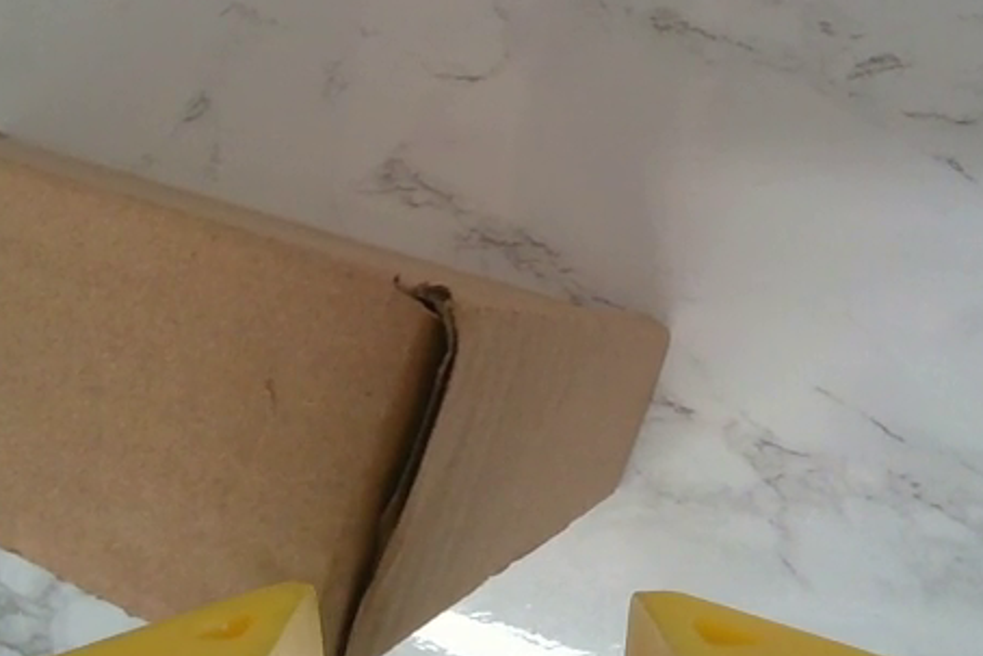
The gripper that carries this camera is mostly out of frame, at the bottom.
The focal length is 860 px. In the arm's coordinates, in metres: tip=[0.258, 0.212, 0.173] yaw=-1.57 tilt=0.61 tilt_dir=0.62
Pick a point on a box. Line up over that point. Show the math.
Box: at (189, 401)
Where the gripper would land: (691, 457)
Gap right in the image ≈ -0.038 m
Gap up in the image ≈ 0.024 m
Image right, in the arm's axes = (cos(yaw), sin(yaw)) = (cos(-1.57), sin(-1.57)) = (0.001, -1.000)
Image up, in the arm's axes = (-sin(yaw), cos(yaw)) = (1.000, 0.001)
Move = gap right × image right + gap up × image up = -0.038 × (0.001, -1.000) + 0.024 × (1.000, 0.001) = (0.024, 0.038) m
New position = tip + move = (0.258, 0.212) + (0.024, 0.038) = (0.282, 0.250) m
Distance to move = √(0.024² + 0.038²) = 0.045 m
Lined up before moving (within 0.02 m)? 0.045 ≥ 0.02, so no
